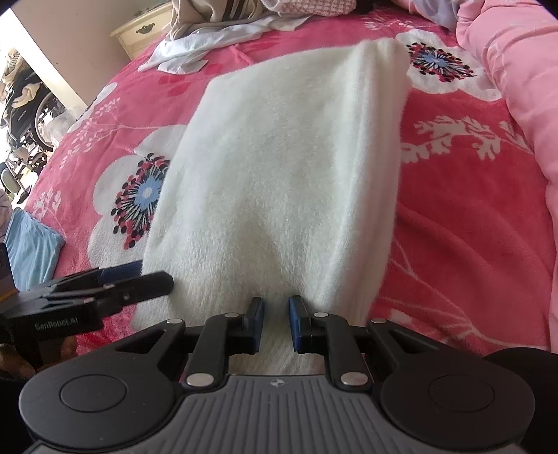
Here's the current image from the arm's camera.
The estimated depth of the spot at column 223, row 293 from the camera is 15.0 cm.
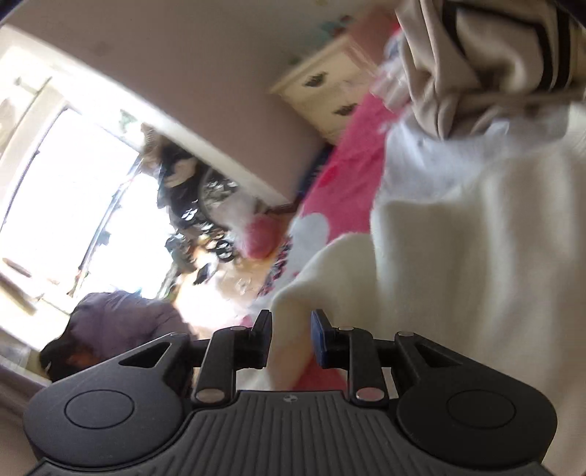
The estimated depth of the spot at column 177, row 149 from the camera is 142.4 cm.
